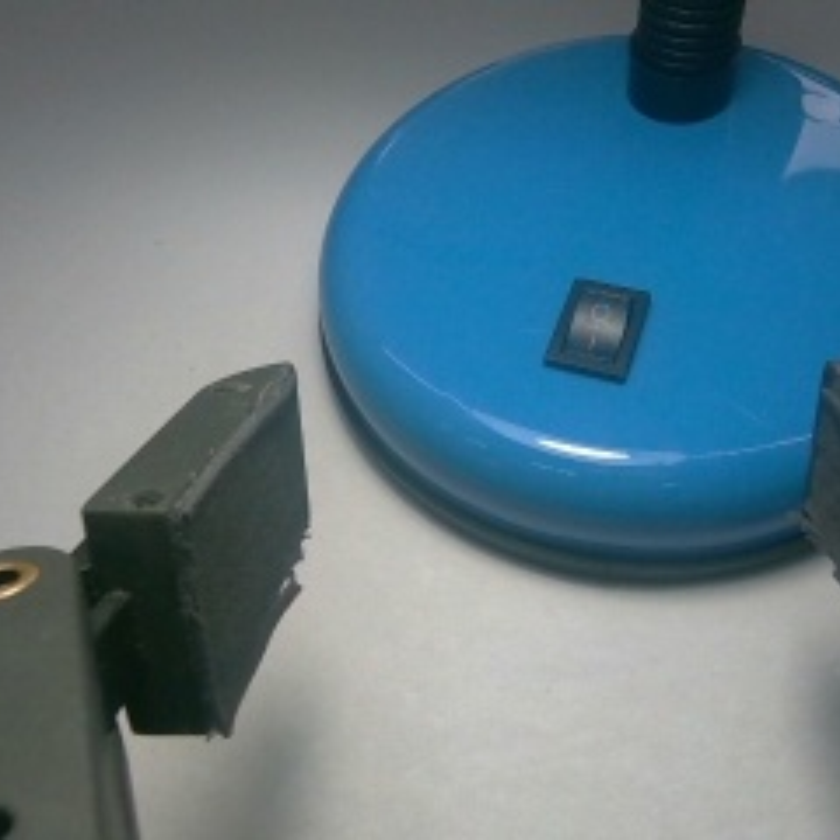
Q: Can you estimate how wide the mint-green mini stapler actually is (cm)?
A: Not found.
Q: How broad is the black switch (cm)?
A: 1.4
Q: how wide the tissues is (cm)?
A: No tissues in this image.
